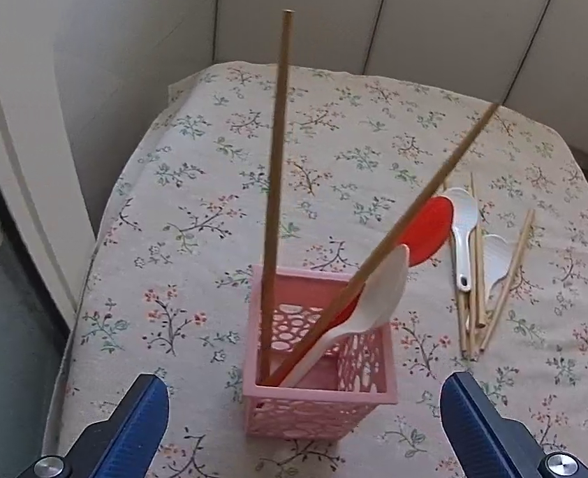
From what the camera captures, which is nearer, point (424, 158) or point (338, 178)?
point (338, 178)

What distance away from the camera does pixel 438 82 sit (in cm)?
105.0

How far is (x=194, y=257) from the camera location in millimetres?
362

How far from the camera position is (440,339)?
1.129 ft

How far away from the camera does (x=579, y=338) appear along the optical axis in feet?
1.184

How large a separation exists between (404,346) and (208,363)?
15.7 cm

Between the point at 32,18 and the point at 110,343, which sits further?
the point at 110,343

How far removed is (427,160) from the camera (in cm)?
51.2

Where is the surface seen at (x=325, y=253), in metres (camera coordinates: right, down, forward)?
(0.029, 0.013, 0.391)

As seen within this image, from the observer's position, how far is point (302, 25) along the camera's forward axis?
0.988 meters

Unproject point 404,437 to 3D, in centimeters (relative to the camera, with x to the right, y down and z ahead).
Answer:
(8.1, 14.5, 28.5)

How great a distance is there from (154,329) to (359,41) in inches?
36.82

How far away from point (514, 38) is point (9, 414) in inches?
47.28

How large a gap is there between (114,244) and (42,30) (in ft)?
0.625

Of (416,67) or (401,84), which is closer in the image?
(401,84)

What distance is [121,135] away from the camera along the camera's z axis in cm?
63.1

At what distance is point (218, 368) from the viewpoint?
300mm

